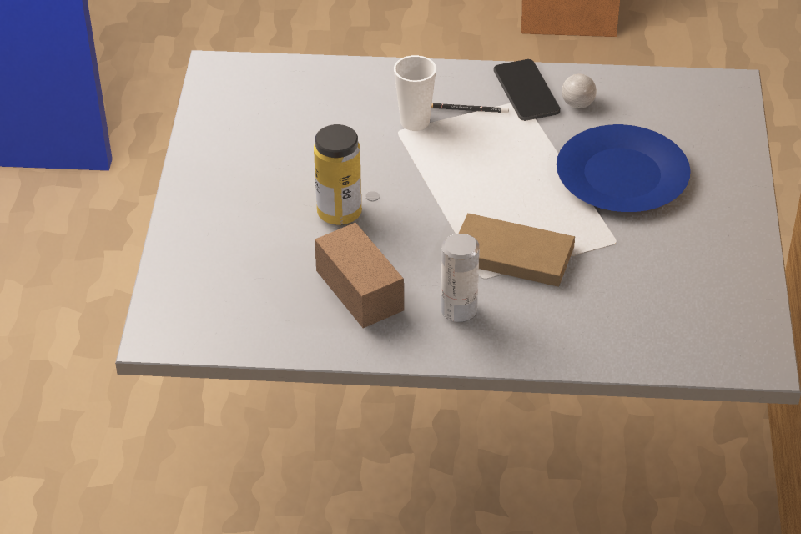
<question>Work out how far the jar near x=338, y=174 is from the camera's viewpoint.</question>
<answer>2.66m</answer>
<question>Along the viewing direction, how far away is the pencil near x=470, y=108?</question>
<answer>2.93m</answer>
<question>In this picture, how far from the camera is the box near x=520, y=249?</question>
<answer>2.66m</answer>
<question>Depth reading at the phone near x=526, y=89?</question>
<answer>2.96m</answer>
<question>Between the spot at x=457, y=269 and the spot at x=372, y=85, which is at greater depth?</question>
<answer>The spot at x=372, y=85</answer>
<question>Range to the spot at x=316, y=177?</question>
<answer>2.69m</answer>
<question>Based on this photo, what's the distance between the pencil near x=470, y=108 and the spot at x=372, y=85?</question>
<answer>0.18m</answer>
